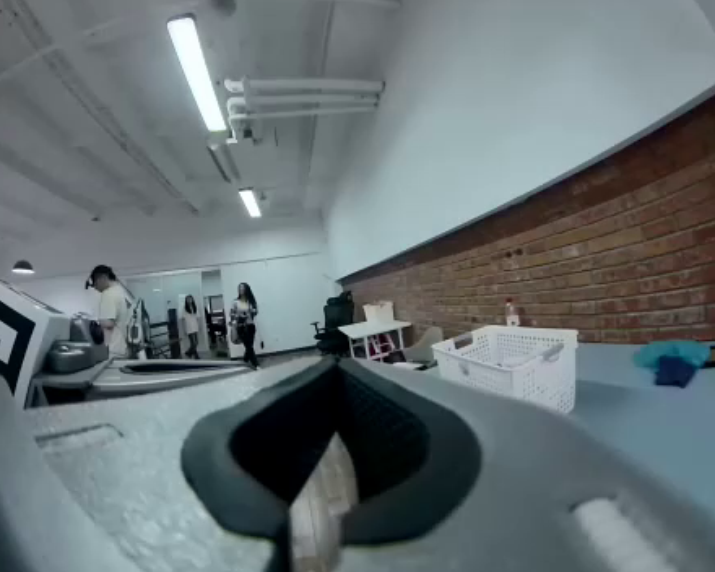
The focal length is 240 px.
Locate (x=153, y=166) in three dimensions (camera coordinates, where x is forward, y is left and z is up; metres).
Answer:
(2.621, 3.022, 1.656)

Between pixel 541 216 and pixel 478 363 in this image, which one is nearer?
pixel 478 363

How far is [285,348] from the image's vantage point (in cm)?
475.7

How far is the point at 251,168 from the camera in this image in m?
2.747

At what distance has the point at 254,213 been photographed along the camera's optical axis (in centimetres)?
419.4

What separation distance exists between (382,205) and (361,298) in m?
2.010

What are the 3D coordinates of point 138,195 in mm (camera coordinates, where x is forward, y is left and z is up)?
(3366, 4116, 1534)

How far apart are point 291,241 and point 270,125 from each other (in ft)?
9.585

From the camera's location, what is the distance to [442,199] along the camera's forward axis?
139.6 cm

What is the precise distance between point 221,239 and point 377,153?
3.909 metres

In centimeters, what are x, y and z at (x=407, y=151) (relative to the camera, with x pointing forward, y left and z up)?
(163.4, -38.8, 97.8)

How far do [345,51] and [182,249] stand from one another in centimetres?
471.9

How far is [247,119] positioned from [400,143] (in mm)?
1395

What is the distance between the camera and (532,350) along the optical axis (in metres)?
0.673

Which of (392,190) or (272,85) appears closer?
(272,85)

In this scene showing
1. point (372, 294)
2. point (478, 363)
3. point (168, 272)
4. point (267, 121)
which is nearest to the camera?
point (478, 363)

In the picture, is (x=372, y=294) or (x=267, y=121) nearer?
(x=267, y=121)

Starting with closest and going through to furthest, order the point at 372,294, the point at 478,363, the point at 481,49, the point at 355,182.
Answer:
1. the point at 478,363
2. the point at 481,49
3. the point at 355,182
4. the point at 372,294

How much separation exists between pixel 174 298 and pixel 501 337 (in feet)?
17.791

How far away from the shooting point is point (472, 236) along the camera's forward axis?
4.660 feet

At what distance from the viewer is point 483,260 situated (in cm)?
138.1

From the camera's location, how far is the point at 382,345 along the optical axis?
244.4cm

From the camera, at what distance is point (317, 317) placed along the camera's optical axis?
4.960 meters
